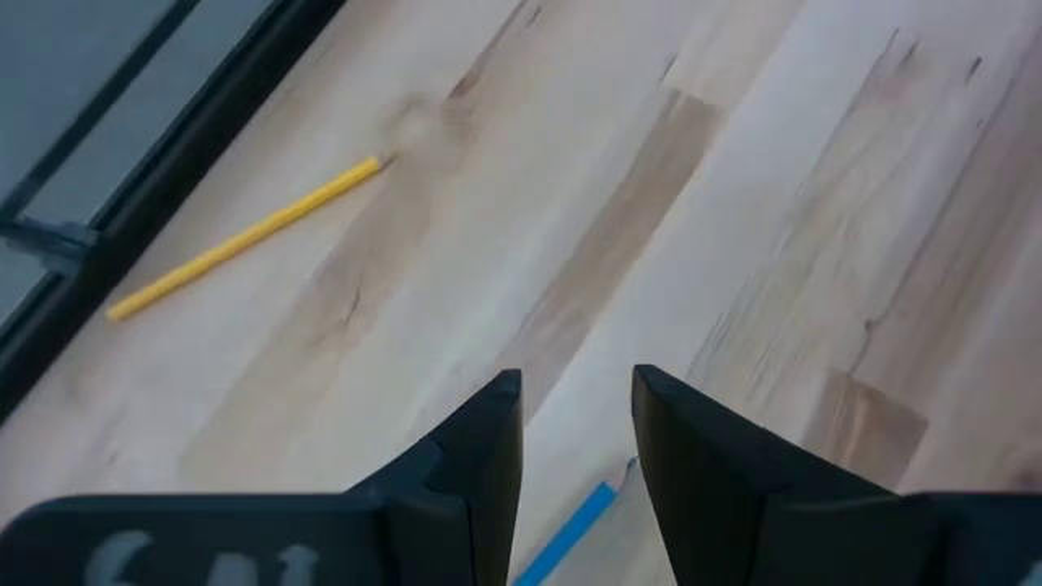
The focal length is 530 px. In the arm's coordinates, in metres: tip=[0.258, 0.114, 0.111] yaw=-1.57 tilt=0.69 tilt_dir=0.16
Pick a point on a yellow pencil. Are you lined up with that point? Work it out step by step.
Yellow pencil: pixel (197, 267)
Spot straight below the gripper: (589, 436)
Error right in the picture ≈ -0.194 m
Error up in the picture ≈ 0.086 m
Picture right, in the arm's axes = (cos(yaw), sin(yaw)) = (cos(-1.57), sin(-1.57)) = (0.001, -1.000)
Picture up, in the arm's axes = (-sin(yaw), cos(yaw)) = (1.000, 0.001)
Move = error right × picture right + error up × picture up = -0.194 × (0.001, -1.000) + 0.086 × (1.000, 0.001) = (0.086, 0.194) m
Target = tip + move = (0.258, 0.114) + (0.086, 0.194) = (0.344, 0.308) m
Length of the move = √(0.086² + 0.194²) = 0.212 m
Lined up (within 0.02 m)? 0.212 ≥ 0.02, so no
